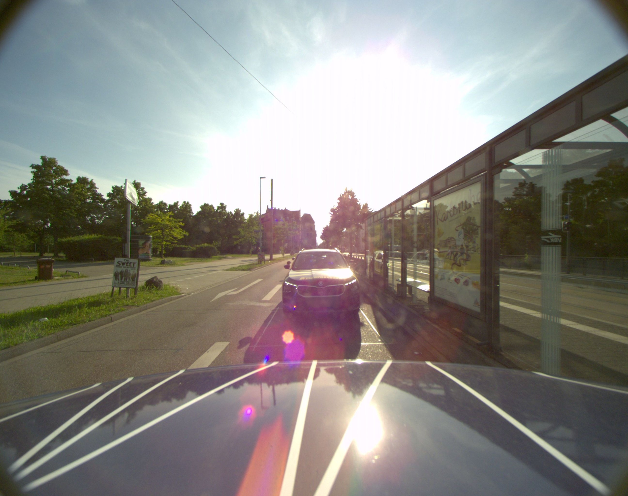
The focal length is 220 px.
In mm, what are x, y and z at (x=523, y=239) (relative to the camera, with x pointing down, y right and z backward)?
(-1139, 21420, -22653)

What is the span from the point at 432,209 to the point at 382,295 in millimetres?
3451

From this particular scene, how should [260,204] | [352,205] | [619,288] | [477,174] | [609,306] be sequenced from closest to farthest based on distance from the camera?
[477,174]
[609,306]
[619,288]
[352,205]
[260,204]

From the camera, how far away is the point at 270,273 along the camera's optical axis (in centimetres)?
1537

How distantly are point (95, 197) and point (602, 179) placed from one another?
55486mm

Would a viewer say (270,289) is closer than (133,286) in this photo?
No

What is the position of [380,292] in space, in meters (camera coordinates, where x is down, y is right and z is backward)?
(1.26, 1.96, -6.65)

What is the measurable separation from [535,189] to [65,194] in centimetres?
4725

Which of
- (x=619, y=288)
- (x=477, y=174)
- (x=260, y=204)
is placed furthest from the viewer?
(x=260, y=204)

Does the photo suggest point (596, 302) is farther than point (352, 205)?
No

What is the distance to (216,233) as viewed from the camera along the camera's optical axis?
2041 inches

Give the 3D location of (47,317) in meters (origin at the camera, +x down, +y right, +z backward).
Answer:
(1.52, -6.10, -5.03)

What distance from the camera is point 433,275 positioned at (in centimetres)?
383

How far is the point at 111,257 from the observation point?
2356 cm

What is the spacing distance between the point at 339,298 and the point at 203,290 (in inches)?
279

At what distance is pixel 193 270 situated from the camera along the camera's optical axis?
15.7 meters

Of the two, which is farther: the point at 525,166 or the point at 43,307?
the point at 43,307

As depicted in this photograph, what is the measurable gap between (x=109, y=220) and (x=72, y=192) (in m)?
5.62

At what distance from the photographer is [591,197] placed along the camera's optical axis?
17.7 meters

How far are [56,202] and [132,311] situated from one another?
42.3m

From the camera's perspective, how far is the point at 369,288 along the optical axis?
26.3ft

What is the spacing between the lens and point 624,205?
1697cm

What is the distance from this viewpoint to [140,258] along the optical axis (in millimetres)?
21267
